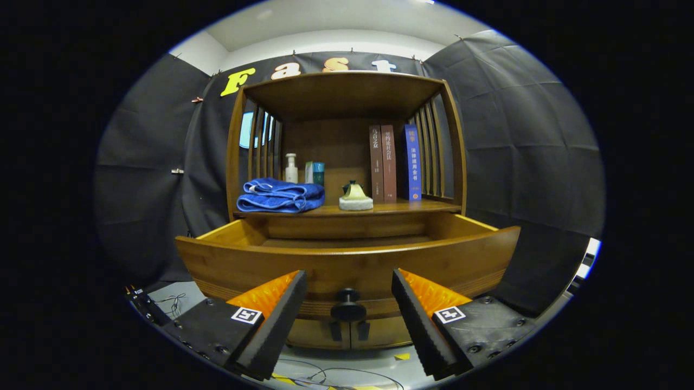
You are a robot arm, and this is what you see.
**Question:** checking depth order, the countertop located at (x=390, y=208) or the white bottle located at (x=291, y=168) nearer the camera?
**Answer:** the countertop

**Question:** Where along the depth axis is the surface at (x=426, y=92), counting from the camera (cm)?
**Answer:** around 38.6 cm

**Question:** How far into the scene is the top shelf located at (x=341, y=89), counting from the camera (cm)?
**Answer:** around 39.8 cm

**Question:** Give the depth of the folded blue towel located at (x=281, y=195) relative to the camera. Measure in cm.
**Answer:** around 35.4 cm

**Question:** How far is the surface at (x=423, y=316) from where the picture was taken (cm)?
**Answer:** around 6.9 cm

**Question:** Any idea how far the white bottle located at (x=291, y=168) is from the teal container located at (x=317, y=173) (cm)?
**Answer:** around 9.4 cm

**Question:** Depth reading at the teal container located at (x=317, y=173) (cm)?
**Answer:** around 56.9 cm

**Question:** Pick the nearer of the surface at (x=250, y=180) and the surface at (x=485, y=210).
**Answer:** the surface at (x=250, y=180)

